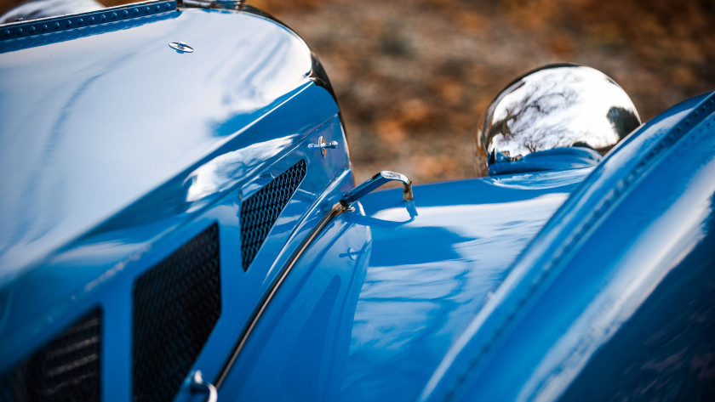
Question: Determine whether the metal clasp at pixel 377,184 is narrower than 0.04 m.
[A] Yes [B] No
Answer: A

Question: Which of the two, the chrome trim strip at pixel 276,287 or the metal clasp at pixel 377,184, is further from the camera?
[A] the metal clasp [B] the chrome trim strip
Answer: A

